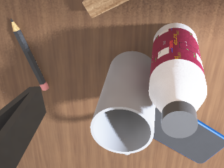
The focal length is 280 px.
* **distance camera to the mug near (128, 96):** 28.5 centimeters.
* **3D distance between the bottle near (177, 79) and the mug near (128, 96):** 6.1 centimeters.
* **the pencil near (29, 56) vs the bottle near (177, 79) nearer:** The bottle.
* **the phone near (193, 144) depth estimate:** 43.0 centimeters.
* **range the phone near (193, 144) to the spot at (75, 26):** 24.9 centimeters.
